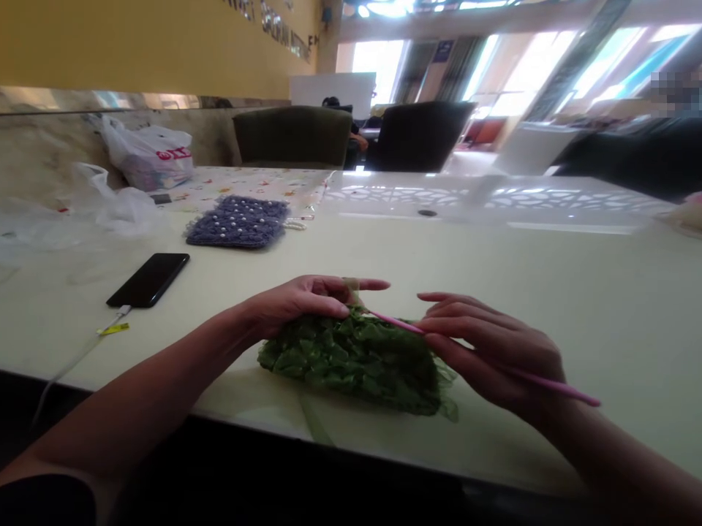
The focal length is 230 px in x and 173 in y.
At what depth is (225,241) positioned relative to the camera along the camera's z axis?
0.458 metres

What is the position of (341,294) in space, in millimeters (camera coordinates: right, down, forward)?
(-12, 47, 255)

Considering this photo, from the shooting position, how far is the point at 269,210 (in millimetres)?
597

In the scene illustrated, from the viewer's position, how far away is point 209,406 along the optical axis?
0.689ft

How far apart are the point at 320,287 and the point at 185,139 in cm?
108.5

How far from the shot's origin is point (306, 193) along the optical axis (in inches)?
32.53

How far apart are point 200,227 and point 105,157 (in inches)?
25.74

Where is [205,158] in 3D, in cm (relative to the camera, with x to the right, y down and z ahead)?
(-88.1, -85.8, 125.0)

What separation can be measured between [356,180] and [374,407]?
634.6cm

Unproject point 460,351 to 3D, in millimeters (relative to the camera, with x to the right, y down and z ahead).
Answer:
(75, 84, 184)

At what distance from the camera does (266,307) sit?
0.630 feet

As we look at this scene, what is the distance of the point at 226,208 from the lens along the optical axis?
22.42 inches

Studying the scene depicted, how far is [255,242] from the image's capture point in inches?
18.19

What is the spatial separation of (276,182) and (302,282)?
34.51 inches

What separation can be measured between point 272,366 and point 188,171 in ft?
3.555

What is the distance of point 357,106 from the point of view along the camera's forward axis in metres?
2.799

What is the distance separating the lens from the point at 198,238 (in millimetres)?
461

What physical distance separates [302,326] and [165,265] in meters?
0.359
